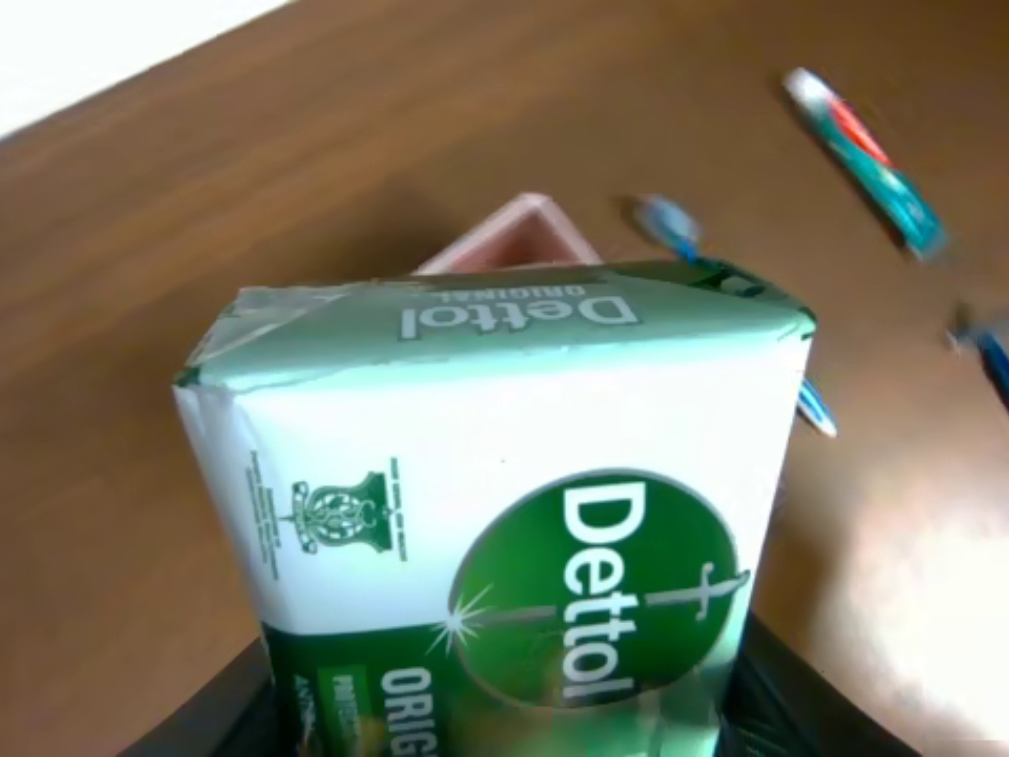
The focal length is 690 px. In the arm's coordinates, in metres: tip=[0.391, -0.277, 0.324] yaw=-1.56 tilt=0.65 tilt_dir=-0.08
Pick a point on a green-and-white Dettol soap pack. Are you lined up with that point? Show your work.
Green-and-white Dettol soap pack: pixel (501, 505)
Where the gripper would land if lowered vertically: (515, 621)
Gap right in the picture ≈ -0.004 m
Gap up in the picture ≈ 0.015 m
Picture right, in the arm's axes = (cos(yaw), sin(yaw)) = (cos(-1.56), sin(-1.56)) = (0.011, -1.000)
Picture up, in the arm's axes = (-sin(yaw), cos(yaw)) = (1.000, 0.011)
Move = gap right × picture right + gap up × picture up = -0.004 × (0.011, -1.000) + 0.015 × (1.000, 0.011) = (0.015, 0.004) m
New position = tip + move = (0.391, -0.277) + (0.015, 0.004) = (0.406, -0.273) m
Length of the move = √(0.015² + 0.004²) = 0.016 m
Lined up (within 0.02 m)? 0.016 < 0.02, so yes
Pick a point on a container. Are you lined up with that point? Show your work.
Container: pixel (520, 219)
Where the gripper would land if lowered vertically: (515, 621)
Gap right in the picture ≈ 0.015 m
Gap up in the picture ≈ 0.171 m
Picture right, in the arm's axes = (cos(yaw), sin(yaw)) = (cos(-1.56), sin(-1.56)) = (0.011, -1.000)
Picture up, in the arm's axes = (-sin(yaw), cos(yaw)) = (1.000, 0.011)
Move = gap right × picture right + gap up × picture up = 0.015 × (0.011, -1.000) + 0.171 × (1.000, 0.011) = (0.171, -0.013) m
New position = tip + move = (0.391, -0.277) + (0.171, -0.013) = (0.562, -0.290) m
Length of the move = √(0.171² + (-0.013)²) = 0.171 m
Lined up (within 0.02 m)? 0.171 ≥ 0.02, so no
